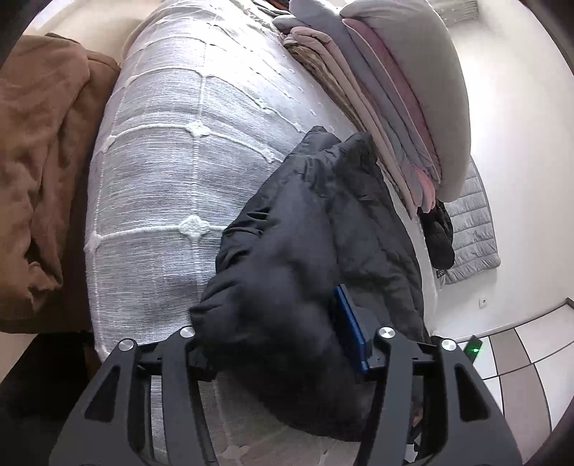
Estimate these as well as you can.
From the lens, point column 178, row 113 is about 0.10 meters away.
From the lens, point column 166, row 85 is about 0.10 meters away.
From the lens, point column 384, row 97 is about 0.49 meters away.
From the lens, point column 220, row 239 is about 0.10 meters away.
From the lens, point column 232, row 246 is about 0.10 meters away.
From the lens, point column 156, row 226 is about 0.09 meters away.
